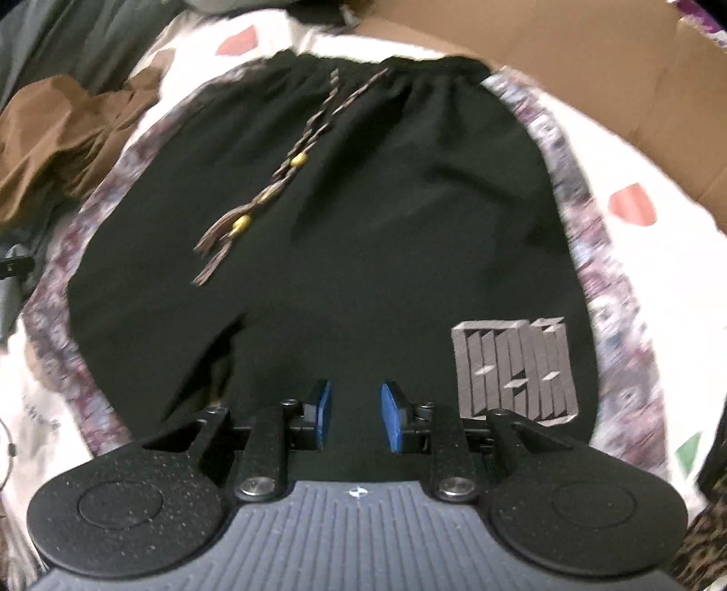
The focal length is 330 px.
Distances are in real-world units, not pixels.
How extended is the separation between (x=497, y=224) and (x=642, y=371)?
0.174m

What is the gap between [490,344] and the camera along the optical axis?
22.3 centimetres

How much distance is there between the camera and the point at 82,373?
0.836 feet

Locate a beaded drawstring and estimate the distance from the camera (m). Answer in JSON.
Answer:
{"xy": [268, 191], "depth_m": 0.287}

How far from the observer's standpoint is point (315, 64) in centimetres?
32.9

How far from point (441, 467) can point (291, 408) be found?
0.049 metres

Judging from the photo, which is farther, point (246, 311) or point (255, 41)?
point (255, 41)

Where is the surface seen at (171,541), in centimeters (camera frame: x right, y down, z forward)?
(-2.9, 3.6, 3.7)

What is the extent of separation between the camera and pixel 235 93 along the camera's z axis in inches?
13.07

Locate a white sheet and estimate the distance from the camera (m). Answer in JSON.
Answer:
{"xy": [645, 255], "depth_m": 0.233}

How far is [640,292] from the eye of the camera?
223mm

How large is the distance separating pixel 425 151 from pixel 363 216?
0.089 metres

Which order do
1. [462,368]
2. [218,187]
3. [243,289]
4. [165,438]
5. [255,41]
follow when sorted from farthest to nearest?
[255,41], [218,187], [243,289], [462,368], [165,438]

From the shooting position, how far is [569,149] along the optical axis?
0.850 ft

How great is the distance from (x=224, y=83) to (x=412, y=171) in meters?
0.282

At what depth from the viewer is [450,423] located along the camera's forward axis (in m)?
0.084

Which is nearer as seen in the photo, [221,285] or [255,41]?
[221,285]

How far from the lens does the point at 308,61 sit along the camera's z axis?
0.335m

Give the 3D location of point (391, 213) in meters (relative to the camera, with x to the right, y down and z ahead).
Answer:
(0.027, -0.076, 0.267)
